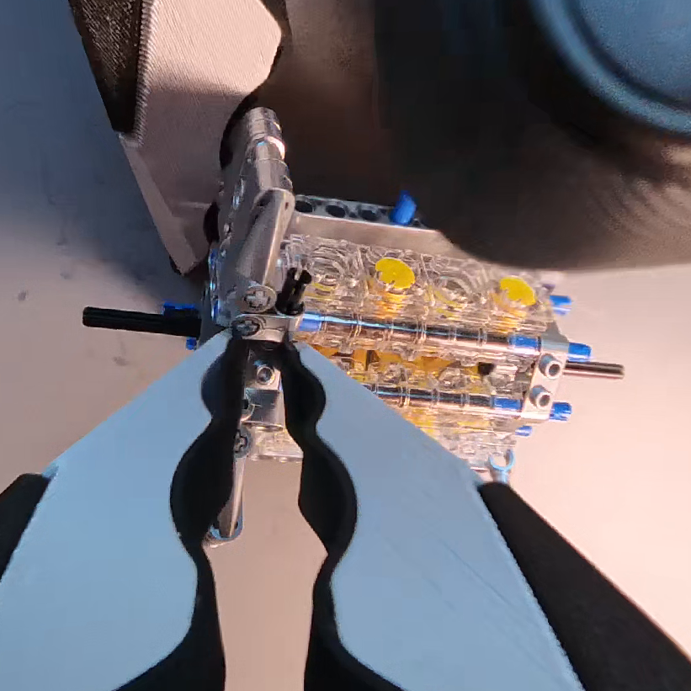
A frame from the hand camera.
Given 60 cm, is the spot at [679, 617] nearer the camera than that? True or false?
True
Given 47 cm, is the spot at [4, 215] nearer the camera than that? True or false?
True
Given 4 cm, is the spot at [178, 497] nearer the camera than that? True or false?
False
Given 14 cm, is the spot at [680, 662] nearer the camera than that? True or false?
True
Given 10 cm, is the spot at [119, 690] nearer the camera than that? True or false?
True
